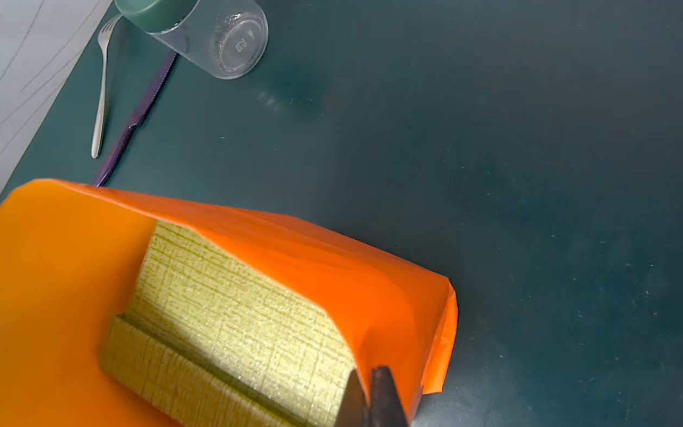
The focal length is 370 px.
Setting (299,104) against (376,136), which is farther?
(299,104)

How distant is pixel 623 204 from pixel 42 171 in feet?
2.18

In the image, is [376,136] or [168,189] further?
[168,189]

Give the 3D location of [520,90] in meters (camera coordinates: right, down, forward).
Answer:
(0.138, -0.088, 0.268)

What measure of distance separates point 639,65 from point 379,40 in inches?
7.92

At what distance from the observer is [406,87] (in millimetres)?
309

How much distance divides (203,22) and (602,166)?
13.14 inches

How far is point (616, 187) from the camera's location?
234 millimetres

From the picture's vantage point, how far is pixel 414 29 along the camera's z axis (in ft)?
1.03

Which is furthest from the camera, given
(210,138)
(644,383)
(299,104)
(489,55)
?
(210,138)

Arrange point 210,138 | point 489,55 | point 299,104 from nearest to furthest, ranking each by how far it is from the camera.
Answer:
point 489,55 < point 299,104 < point 210,138

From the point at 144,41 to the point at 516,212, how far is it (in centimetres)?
48.7

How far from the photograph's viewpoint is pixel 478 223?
26.7cm

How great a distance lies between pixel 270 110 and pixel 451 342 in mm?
258

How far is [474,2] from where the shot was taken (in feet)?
0.97

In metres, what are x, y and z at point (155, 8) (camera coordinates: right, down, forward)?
(-0.149, -0.154, 0.290)

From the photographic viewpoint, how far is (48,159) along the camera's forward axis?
20.55 inches

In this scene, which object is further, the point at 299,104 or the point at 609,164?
the point at 299,104

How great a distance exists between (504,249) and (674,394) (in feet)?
0.38

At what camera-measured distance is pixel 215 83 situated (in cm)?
40.9

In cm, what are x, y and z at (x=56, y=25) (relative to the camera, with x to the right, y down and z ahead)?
(-39.9, -24.7, 51.4)

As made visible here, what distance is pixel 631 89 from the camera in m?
0.24

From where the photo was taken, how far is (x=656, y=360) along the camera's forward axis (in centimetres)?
21.3
